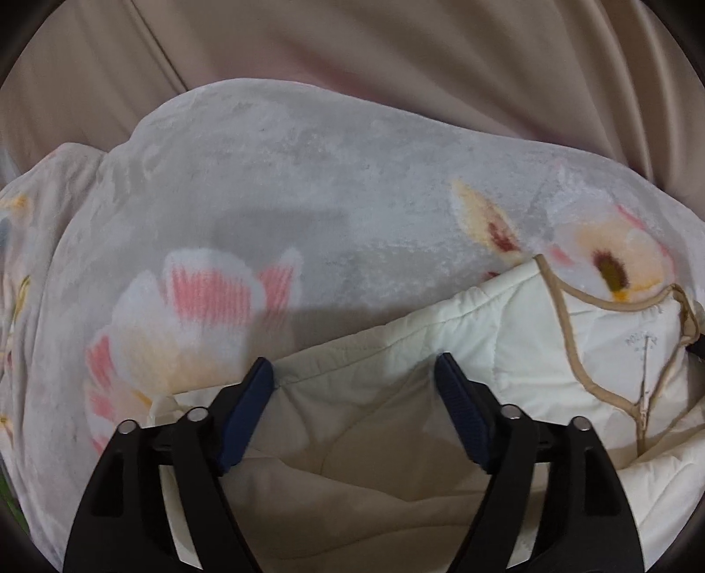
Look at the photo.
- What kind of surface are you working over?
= I'm over a soft, fabric-covered surface, with a patterned cloth spread beneath a quilted item.
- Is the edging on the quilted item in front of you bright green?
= No, the edging is tan.
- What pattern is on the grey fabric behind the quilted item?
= Large flowers
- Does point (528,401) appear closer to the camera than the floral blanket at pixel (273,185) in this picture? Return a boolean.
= True
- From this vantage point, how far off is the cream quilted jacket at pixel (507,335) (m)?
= 0.104
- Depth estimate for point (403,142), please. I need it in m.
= 0.205
